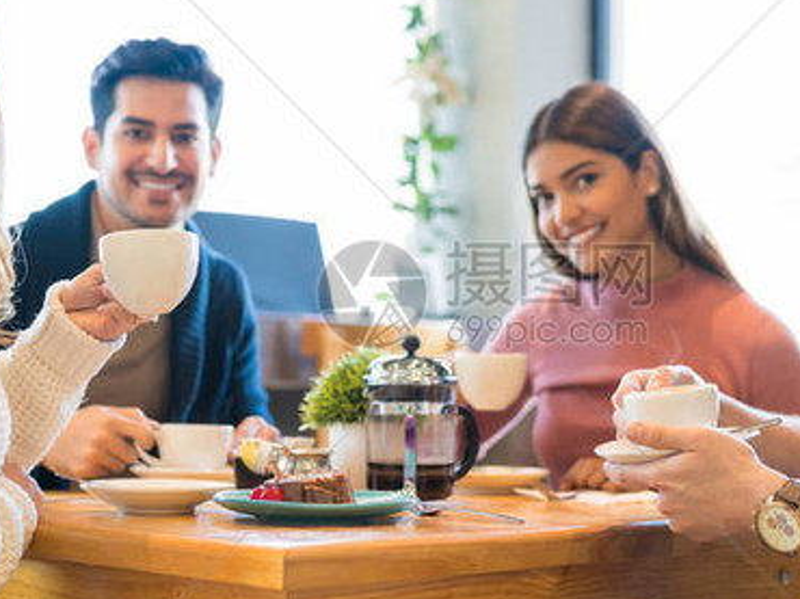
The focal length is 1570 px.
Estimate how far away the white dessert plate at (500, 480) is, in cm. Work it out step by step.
Edges: (455, 482), (545, 481)
Physical size ≈ 10.4 cm
Size in pixels = sqrt((545 - 455)^2 + (482 - 481)^2) = 90 px
Distance = focal length * physical size / size in pixels = 1570 * 10.4 / 90 = 181.4 cm
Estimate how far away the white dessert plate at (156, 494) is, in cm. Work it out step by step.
Edges: (84, 485), (229, 488)
Physical size ≈ 13.6 cm
Size in pixels = sqrt((229 - 84)^2 + (488 - 485)^2) = 145 px
Distance = focal length * physical size / size in pixels = 1570 * 13.6 / 145 = 147.3 cm
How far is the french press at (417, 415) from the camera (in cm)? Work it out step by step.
Edges: (417, 336), (417, 498)
Physical size ≈ 17.7 cm
Size in pixels = 498 - 336 = 162 px
Distance = focal length * physical size / size in pixels = 1570 * 17.7 / 162 = 171.5 cm
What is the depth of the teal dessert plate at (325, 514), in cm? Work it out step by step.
Edges: (211, 502), (415, 502)
Physical size ≈ 18.3 cm
Size in pixels = 415 - 211 = 204 px
Distance = focal length * physical size / size in pixels = 1570 * 18.3 / 204 = 140.8 cm
